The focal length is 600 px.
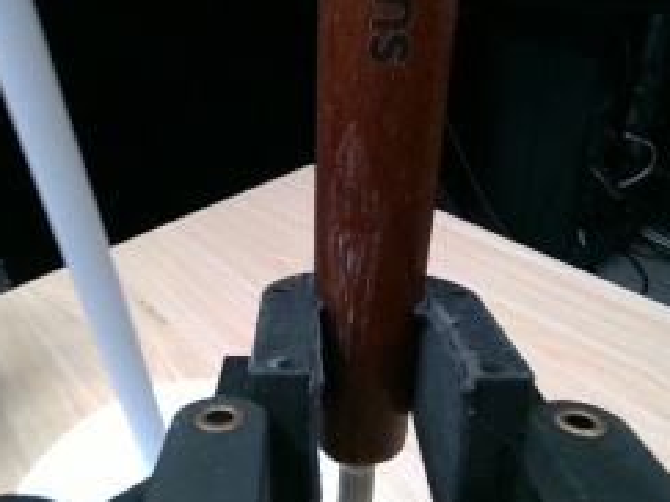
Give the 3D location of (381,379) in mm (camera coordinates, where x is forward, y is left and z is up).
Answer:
(94, -7, -20)

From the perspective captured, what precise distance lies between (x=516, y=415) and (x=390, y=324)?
0.077 ft

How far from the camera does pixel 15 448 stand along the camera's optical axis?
0.415m

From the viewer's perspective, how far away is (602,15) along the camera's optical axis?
1253 millimetres

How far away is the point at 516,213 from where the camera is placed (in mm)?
1566

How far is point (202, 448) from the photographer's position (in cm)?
6.2

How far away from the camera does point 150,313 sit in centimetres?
54.3

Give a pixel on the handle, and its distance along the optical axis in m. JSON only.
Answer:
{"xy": [381, 183], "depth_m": 0.081}

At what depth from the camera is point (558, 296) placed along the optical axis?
20.74 inches

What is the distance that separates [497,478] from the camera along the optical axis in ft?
0.246

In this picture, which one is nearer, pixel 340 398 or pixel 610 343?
pixel 340 398

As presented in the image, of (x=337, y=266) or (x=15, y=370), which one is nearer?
(x=337, y=266)

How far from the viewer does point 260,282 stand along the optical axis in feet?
1.876

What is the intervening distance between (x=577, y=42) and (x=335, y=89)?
1395mm

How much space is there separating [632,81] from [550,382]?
126.5cm

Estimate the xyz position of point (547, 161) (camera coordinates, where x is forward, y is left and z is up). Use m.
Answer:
(1.457, -0.501, 0.211)

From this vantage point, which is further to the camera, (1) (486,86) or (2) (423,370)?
(1) (486,86)

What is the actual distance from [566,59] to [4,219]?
1.169 meters
